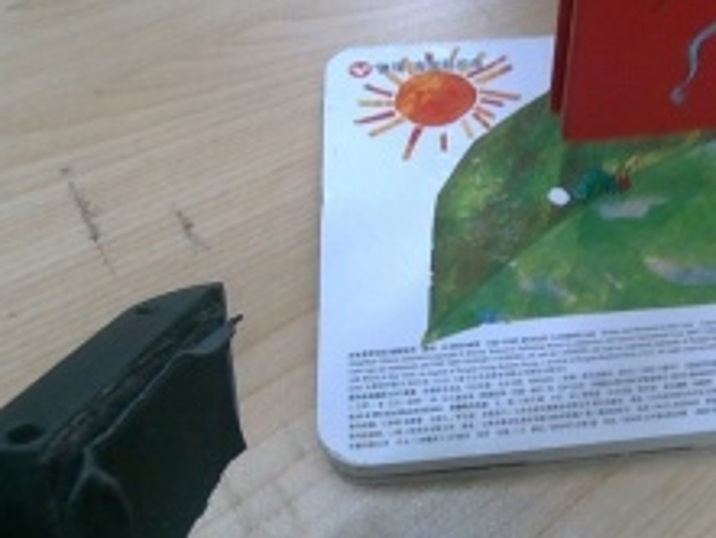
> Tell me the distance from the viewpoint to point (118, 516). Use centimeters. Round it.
approximately 7 cm
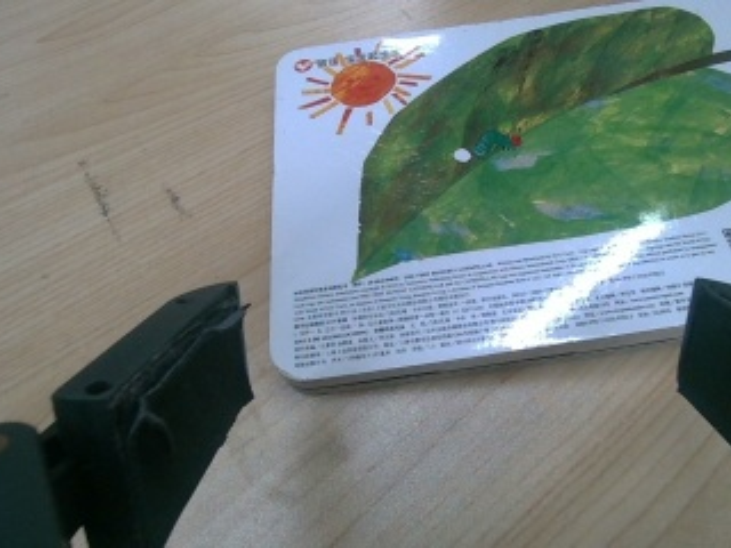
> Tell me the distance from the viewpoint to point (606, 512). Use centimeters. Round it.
approximately 11 cm
